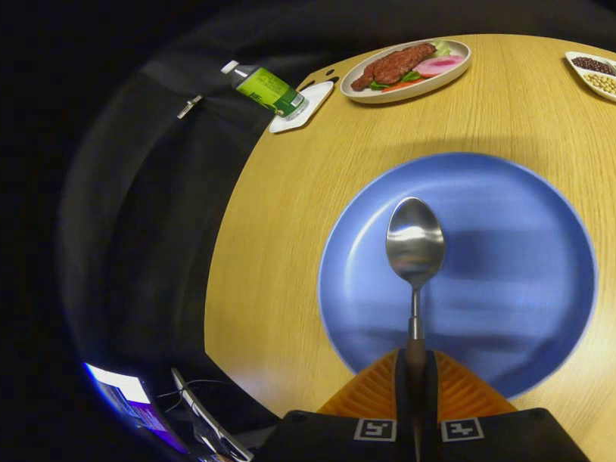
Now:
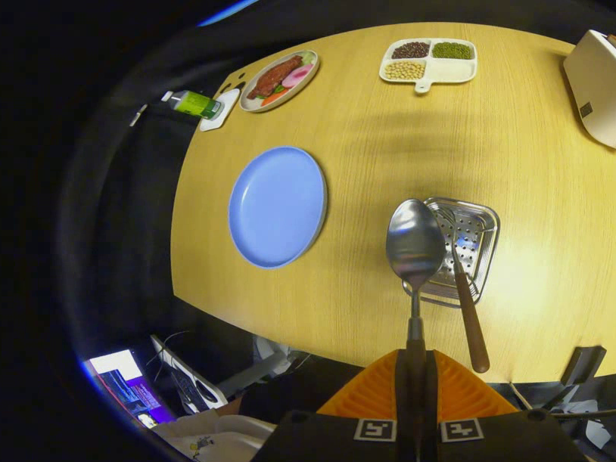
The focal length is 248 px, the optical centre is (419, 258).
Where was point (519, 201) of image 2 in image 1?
out of view
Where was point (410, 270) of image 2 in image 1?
moved
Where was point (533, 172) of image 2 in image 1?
out of view
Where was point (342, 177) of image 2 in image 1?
[603, 233]
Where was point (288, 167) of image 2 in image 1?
[481, 194]
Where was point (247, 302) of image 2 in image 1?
hidden
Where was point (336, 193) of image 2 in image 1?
[598, 264]
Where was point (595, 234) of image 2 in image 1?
out of view
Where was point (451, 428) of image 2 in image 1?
on the gripper
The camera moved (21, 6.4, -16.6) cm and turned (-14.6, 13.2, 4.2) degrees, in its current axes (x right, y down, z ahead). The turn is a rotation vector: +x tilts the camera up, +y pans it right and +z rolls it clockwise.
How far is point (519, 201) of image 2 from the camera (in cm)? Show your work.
In image 1: out of view, so can't triangulate
Depth ≈ 29.3 cm
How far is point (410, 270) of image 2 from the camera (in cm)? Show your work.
In image 1: it moved, so can't triangulate
Depth ≈ 16.4 cm
